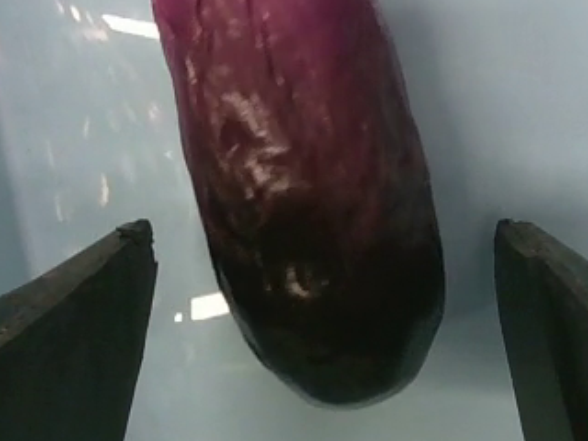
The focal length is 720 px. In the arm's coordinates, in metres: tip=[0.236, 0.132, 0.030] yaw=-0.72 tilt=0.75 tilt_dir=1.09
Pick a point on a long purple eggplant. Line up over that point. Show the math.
Long purple eggplant: pixel (300, 135)
Spot straight below the gripper: (328, 243)
Gap right in the image: about 0.005 m, after correcting for the viewing angle (in raw pixels, the point is left of the landing spot)
Gap up in the image: about 0.027 m
Image right, in the arm's axes = (cos(yaw), sin(yaw)) = (cos(-0.72), sin(-0.72)) = (0.752, -0.659)
Image up, in the arm's axes = (-sin(yaw), cos(yaw)) = (0.659, 0.752)
Move = gap right * image right + gap up * image up = 0.005 * (0.752, -0.659) + 0.027 * (0.659, 0.752) = (0.022, 0.017) m
Target = tip + move = (0.236, 0.132) + (0.022, 0.017) = (0.258, 0.149) m
Distance to move = sqrt(0.022^2 + 0.017^2) = 0.028 m
Lined up before moving (within 0.02 m)? 0.028 >= 0.02, so no
